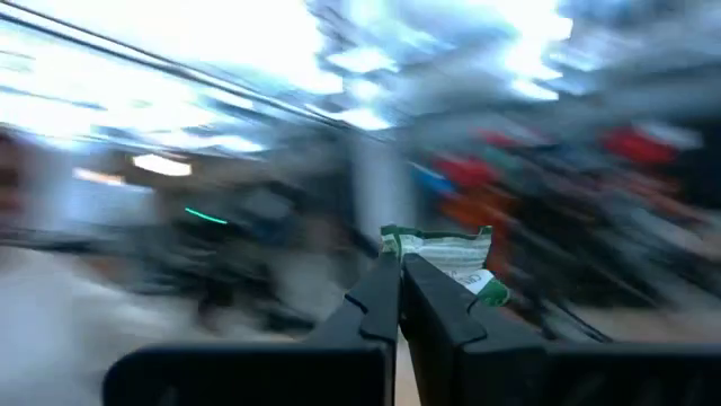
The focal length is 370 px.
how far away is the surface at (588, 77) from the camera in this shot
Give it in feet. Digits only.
9.2
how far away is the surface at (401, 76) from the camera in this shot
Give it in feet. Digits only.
11.1
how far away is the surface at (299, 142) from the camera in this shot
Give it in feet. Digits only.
11.7
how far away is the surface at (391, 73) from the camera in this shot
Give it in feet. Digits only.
11.2
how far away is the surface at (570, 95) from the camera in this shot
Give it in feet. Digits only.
9.4
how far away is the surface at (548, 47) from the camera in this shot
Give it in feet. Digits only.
9.5
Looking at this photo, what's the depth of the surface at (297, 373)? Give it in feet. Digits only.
0.1
